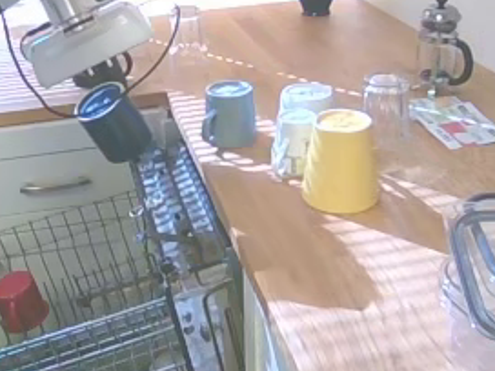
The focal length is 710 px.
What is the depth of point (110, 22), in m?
1.105
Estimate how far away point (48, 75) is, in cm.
111.9
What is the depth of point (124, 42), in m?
1.104
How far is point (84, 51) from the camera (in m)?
1.111
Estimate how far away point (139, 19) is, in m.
1.096
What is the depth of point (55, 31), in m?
1.111
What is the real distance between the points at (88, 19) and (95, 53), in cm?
5.5
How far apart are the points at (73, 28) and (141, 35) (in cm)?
10.4
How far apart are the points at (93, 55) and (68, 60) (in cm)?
4.2
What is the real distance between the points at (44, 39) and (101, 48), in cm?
9.1
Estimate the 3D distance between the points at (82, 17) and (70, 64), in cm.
7.8
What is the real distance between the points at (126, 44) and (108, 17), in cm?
5.1
